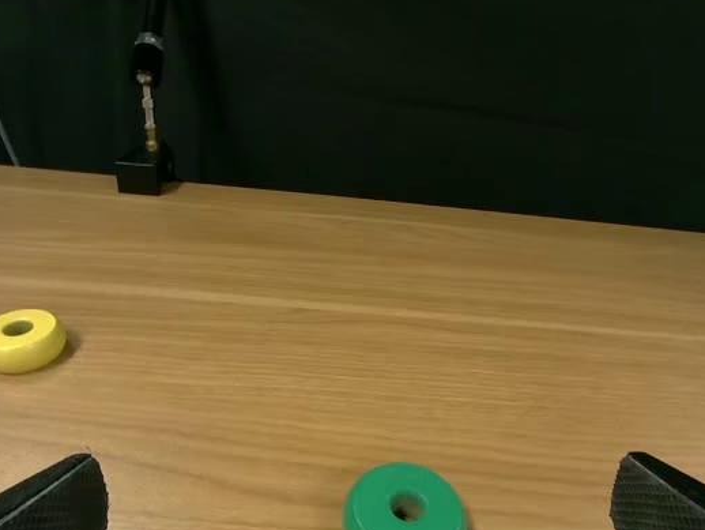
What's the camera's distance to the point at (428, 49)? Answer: 24.7 inches
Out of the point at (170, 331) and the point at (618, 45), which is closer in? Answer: The point at (170, 331)
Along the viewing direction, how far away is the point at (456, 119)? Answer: 25.9 inches
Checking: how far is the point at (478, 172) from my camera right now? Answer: 26.9 inches
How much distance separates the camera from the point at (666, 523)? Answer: 3.0 inches
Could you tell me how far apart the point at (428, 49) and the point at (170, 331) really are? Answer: 17.7 inches
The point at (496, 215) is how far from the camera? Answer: 24.1 inches
